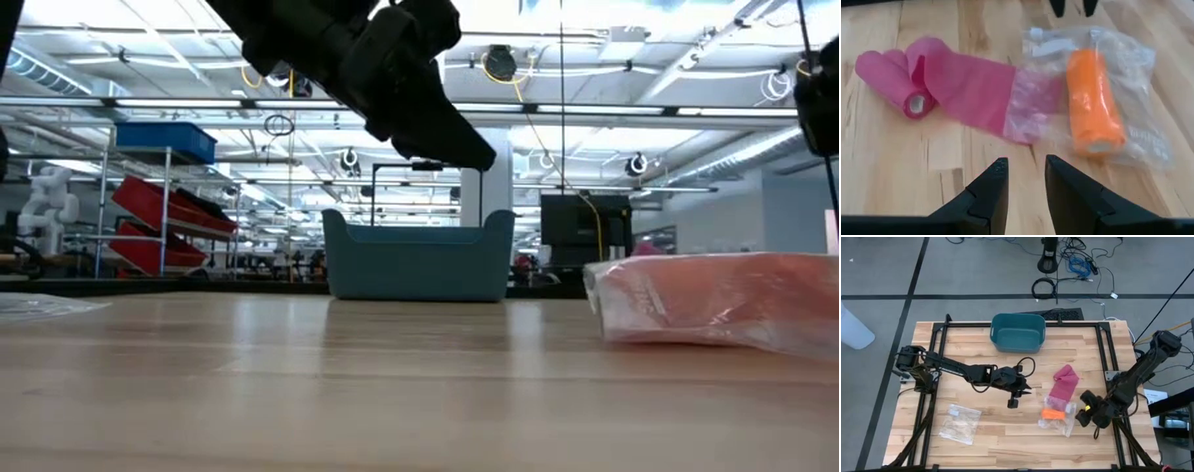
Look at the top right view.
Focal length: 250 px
[request] How much further along its pointing direction must the tool tip go to reach the level of the orange bandage roll at <1094, 102>?
[reply] 12.6 centimeters
[request] What left-right shift would put the TCP in line with the orange bandage roll at <1094, 102>?
[reply] right by 7.0 centimeters
